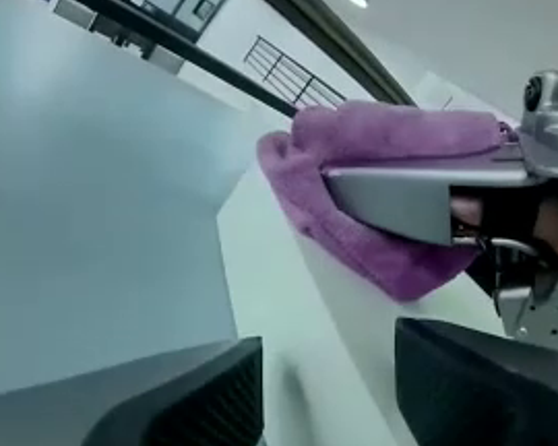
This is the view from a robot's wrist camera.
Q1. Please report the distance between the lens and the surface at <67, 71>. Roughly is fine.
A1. approximately 26 centimeters

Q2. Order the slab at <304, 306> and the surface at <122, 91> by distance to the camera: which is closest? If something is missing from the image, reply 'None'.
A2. the slab at <304, 306>

